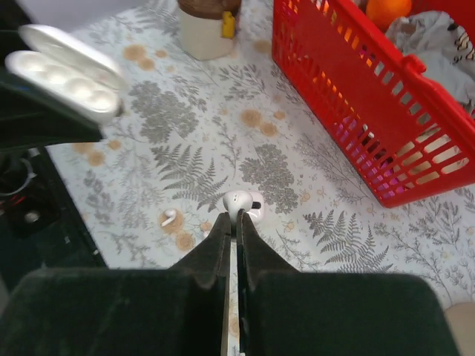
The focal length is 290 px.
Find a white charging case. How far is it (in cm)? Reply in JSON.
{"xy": [76, 74], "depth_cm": 19.0}
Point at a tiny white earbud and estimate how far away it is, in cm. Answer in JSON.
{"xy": [171, 213], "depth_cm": 46.3}
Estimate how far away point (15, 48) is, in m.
0.195
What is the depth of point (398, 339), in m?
0.030
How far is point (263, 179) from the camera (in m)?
0.501
